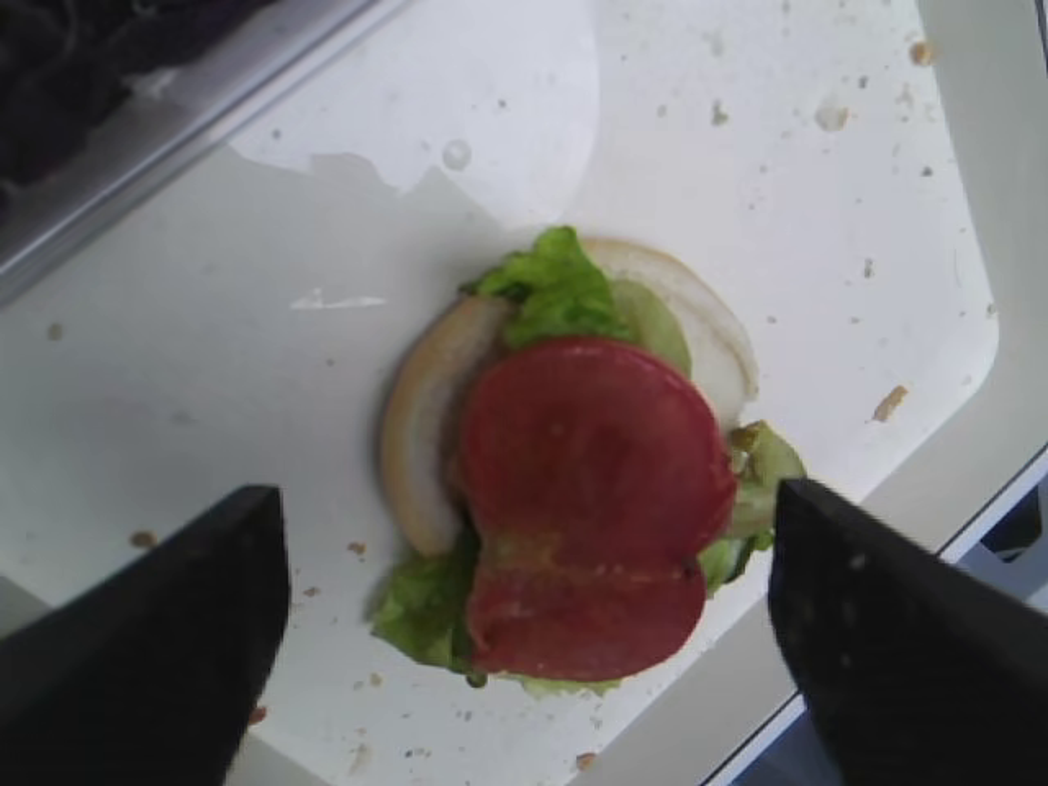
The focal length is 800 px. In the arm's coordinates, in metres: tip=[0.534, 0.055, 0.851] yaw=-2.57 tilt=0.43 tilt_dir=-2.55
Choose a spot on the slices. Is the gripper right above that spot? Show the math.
Slices: at (590, 524)
Spot straight below the gripper: (448, 438)
Offset right in the picture ≈ 0.021 m
Offset up in the picture ≈ -0.015 m
Picture right, in the arm's axes = (cos(yaw), sin(yaw)) = (cos(-2.57), sin(-2.57)) = (-0.841, -0.541)
Picture up, in the arm's axes = (-sin(yaw), cos(yaw)) = (0.541, -0.841)
Move = offset right * picture right + offset up * picture up = 0.021 * (-0.841, -0.541) + (-0.015) * (0.541, -0.841) = (-0.026, 0.001) m
Goal = tip + move = (0.534, 0.055) + (-0.026, 0.001) = (0.508, 0.056) m
Distance to move = sqrt((-0.026)^2 + 0.001^2) = 0.026 m
Lined up (within 0.02 m)? 0.026 >= 0.02, so no
